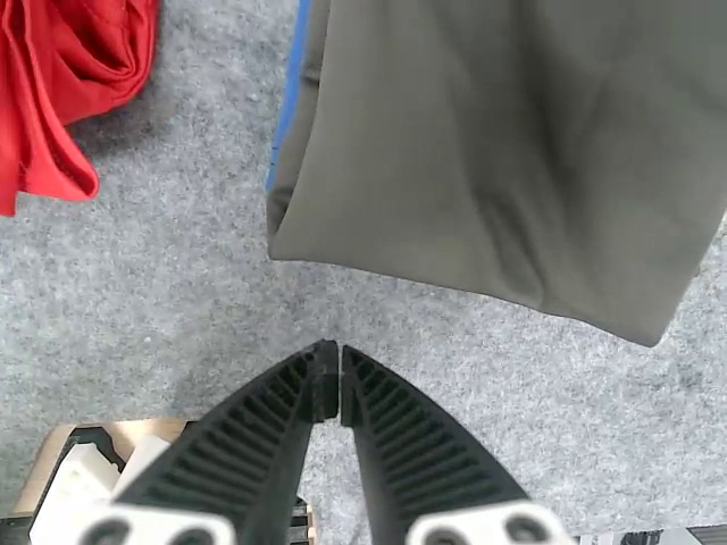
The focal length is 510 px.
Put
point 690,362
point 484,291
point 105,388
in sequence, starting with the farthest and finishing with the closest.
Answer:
point 690,362
point 105,388
point 484,291

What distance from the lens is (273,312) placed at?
9.67 inches

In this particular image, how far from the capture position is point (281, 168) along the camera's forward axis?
17.6 centimetres

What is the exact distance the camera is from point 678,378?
0.280 metres

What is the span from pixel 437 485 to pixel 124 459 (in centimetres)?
23.2

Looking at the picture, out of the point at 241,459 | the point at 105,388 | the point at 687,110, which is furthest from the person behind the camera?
the point at 105,388

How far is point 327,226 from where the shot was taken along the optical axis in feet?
0.561

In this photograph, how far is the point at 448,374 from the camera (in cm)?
26.5

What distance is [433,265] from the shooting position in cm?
18.9

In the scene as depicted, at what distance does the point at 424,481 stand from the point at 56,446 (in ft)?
0.798

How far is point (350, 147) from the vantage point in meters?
0.165

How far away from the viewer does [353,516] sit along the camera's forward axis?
28.5 cm

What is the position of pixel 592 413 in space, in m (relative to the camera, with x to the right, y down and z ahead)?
(0.119, 0.077, 0.281)

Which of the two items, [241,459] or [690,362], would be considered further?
[690,362]

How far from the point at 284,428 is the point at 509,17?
14.5cm

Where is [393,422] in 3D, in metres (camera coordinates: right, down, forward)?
(0.004, 0.030, 0.104)

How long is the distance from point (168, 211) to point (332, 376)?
0.464 feet

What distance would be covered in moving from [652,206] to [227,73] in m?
0.169

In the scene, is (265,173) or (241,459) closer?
(241,459)

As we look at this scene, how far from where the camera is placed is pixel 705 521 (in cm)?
31.0

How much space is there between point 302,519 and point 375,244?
0.602ft

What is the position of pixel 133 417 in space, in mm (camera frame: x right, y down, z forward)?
(-118, 71, 252)

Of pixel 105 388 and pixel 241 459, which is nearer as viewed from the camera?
pixel 241 459
